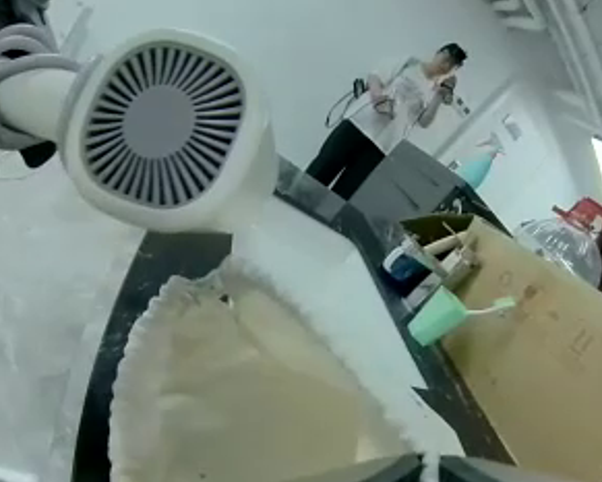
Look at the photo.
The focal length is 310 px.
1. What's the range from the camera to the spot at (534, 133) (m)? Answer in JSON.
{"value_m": 2.49}
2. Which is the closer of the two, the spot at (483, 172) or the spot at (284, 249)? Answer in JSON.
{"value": "spot at (284, 249)"}
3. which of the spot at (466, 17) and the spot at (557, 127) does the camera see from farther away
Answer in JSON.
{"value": "spot at (557, 127)"}
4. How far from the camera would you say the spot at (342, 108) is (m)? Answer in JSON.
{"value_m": 2.34}
